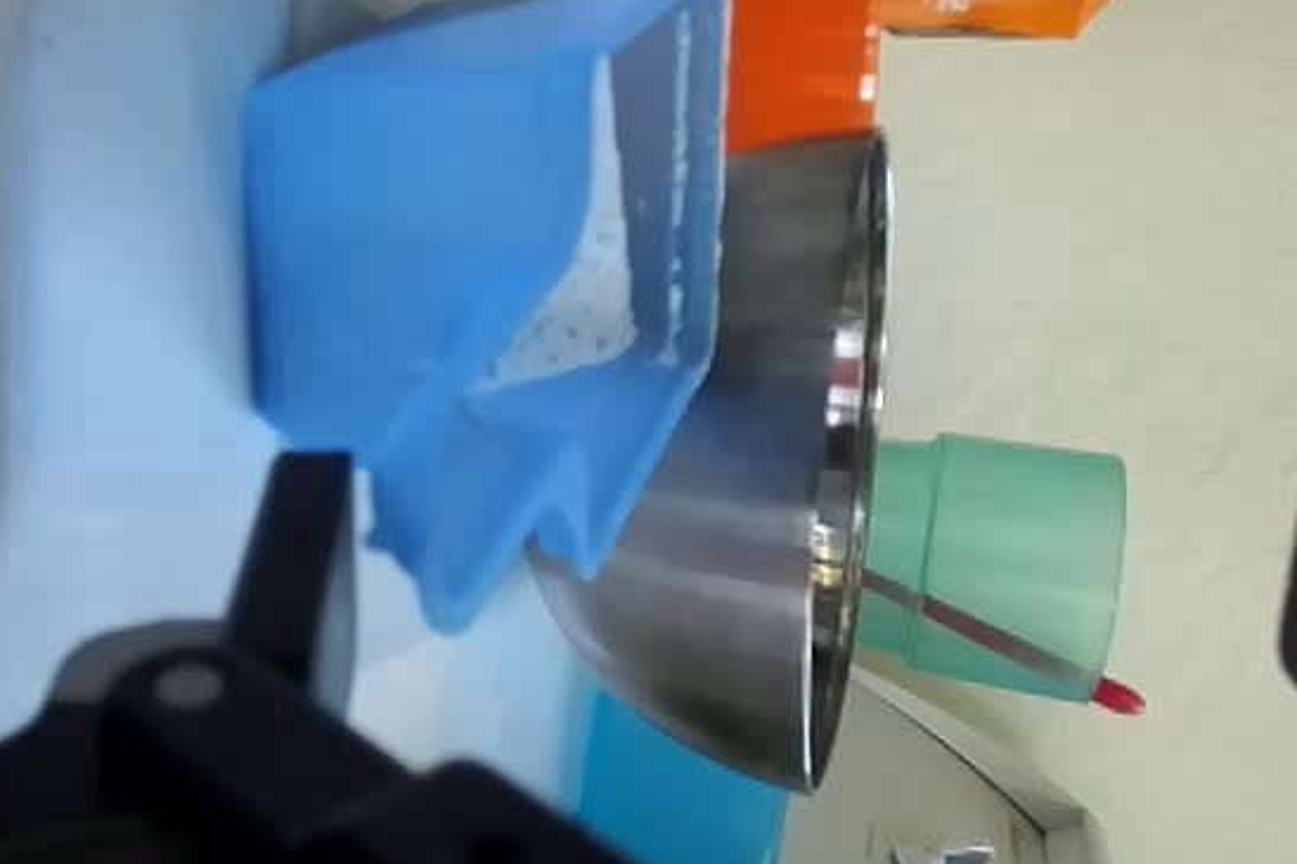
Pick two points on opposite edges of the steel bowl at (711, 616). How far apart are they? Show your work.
Actual size ≈ 10.1 cm
Opposite edges: (680, 740), (749, 152)
Size in pixels = √((749 − 680)² + (740 − 152)²) = 592 px
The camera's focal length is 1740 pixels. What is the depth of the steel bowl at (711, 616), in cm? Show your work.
Distance = focal length × actual size / size in pixels = 1740 × 10.1 / 592 = 29.7 cm
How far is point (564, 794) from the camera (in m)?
0.398
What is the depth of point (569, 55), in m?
0.183
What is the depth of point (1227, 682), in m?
0.819
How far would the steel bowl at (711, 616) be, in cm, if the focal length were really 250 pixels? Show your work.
Distance = focal length × actual size / size in pixels = 250 × 10.1 / 592 = 4.3 cm
